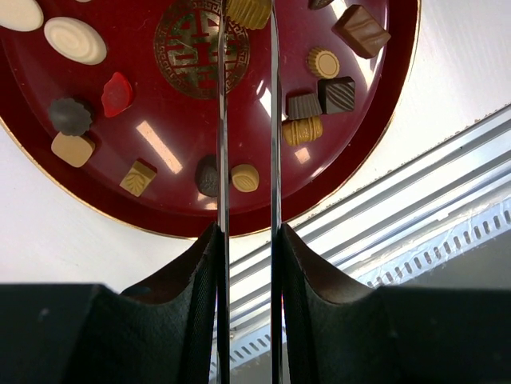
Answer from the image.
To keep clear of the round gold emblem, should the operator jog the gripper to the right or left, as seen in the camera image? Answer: right
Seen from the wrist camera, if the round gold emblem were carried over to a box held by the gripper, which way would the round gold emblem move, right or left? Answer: right
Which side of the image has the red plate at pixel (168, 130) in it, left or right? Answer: left
